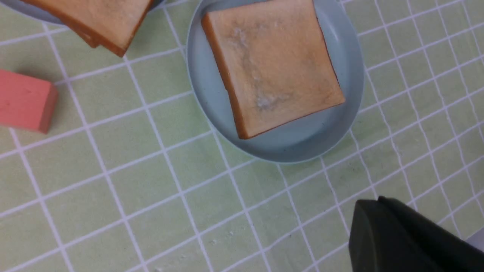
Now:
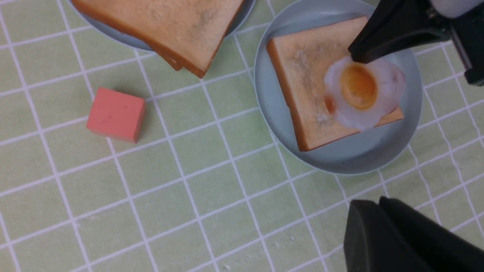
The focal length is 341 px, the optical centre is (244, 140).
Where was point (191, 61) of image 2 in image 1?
[107, 37]
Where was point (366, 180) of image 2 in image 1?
[308, 167]
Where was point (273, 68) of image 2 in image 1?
[209, 48]
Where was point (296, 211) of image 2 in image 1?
[236, 203]
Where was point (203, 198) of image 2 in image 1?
[131, 195]
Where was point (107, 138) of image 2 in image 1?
[10, 129]
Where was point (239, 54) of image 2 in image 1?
[170, 31]
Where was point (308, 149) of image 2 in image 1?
[248, 136]
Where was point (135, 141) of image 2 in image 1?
[44, 132]
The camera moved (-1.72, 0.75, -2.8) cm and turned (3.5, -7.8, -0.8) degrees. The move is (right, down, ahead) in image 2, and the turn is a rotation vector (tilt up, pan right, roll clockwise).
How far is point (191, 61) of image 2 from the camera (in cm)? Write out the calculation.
Same point in image 1: (107, 37)
Lens distortion: small
Corrected for the turn = (107, 37) rotated by (-3.5, 7.8, 0.8) degrees = (161, 62)
Disparity in x = 161 − 191 = -30 px
Pixels from centre = 161 − 244 = -83 px
Depth = (focal length × move right − pixels from centre × move ahead) / disparity = (341 × (-1.72) − (-83) × (-2.8)) / (-30) = (-586.52 − 232.4) / (-30) = -818.92 / (-30) = 27.3 cm
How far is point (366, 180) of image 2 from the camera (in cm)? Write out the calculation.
Same point in image 1: (308, 167)
Lens distortion: small
Corrected for the turn = (308, 167) rotated by (-3.5, 7.8, 0.8) degrees = (358, 191)
Disparity in y = 191 − 180 = 11 px
Pixels from centre = 191 − 140 = 51 px
Depth = (focal length × move down − pixels from centre × move ahead) / disparity = (341 × 0.75 − 51 × (-2.8)) / 11 = (255.75 − (-142.8)) / 11 = 398.55 / 11 = 36.2 cm
